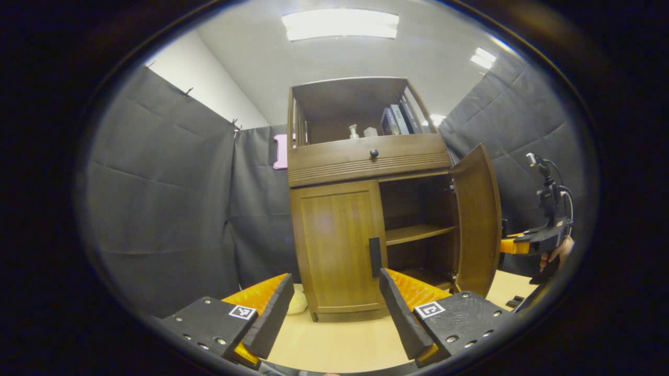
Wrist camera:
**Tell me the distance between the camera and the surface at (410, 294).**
8.3 centimeters

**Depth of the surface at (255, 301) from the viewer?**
7.4 centimeters

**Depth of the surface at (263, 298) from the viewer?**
7.9 centimeters

